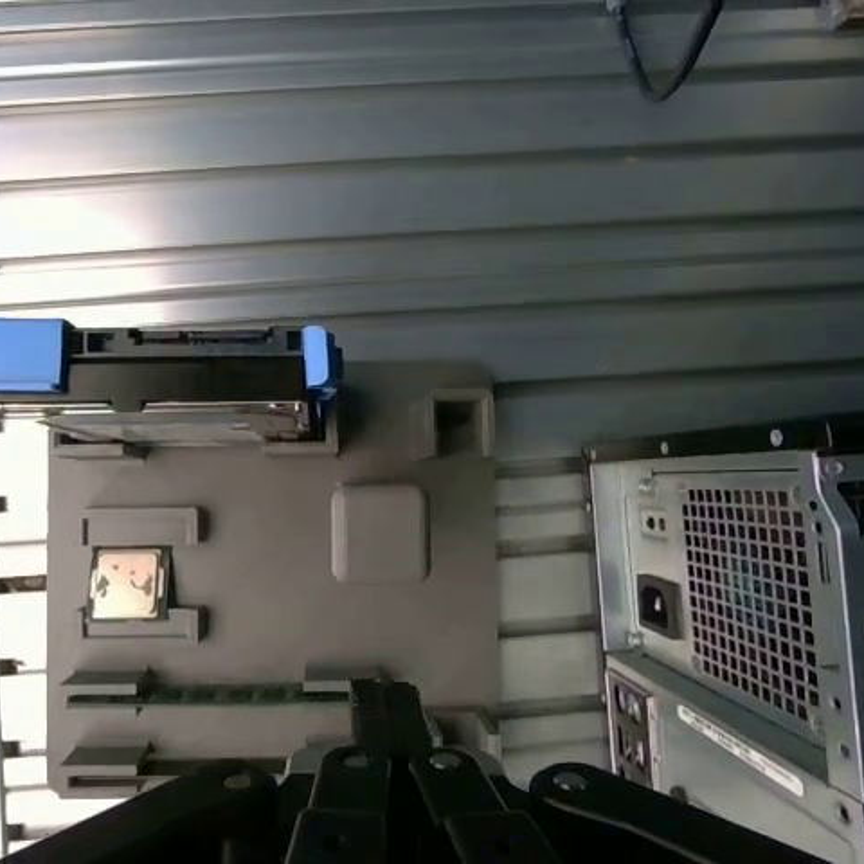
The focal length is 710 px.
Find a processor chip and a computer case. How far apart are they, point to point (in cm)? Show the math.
Processor chip: pixel (125, 580), depth ~ 33.2 cm
Computer case: pixel (742, 614), depth ~ 25.6 cm
Gap across the image ~ 24.6 cm
Depth gap = 33.2 - 25.6 = 7.6 cm
Total distance = sqrt(gap across the image**2 + depth gap**2) = sqrt(24.6**2 + 7.6**2) = 25.7 cm
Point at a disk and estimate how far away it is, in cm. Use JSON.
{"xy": [141, 386], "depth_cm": 19.9}
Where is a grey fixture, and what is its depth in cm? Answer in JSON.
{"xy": [382, 452], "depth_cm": 34.7}
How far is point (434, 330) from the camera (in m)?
0.358
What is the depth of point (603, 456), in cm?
32.9
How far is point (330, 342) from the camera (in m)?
0.192
